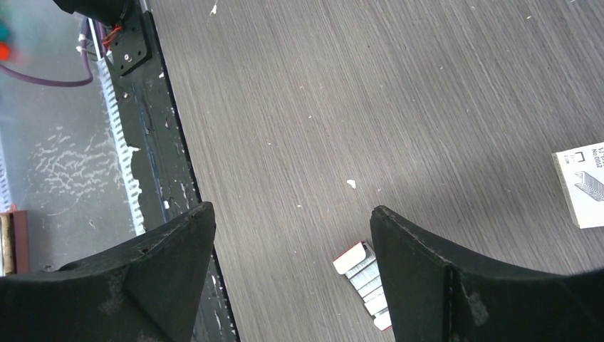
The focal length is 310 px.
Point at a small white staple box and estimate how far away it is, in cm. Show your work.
Location: (580, 162)
Edges: (577, 147), (594, 227)
Apparent span = √((594 - 577)² + (227 - 147)²) = 82 px
Real span ≈ 5.6 cm
Depth = focal length · real span / apparent span = 310 · 5.6 / 82 = 21.2 cm
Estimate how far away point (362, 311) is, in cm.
29.9
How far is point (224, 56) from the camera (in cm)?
37.7
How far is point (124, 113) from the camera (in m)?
0.454
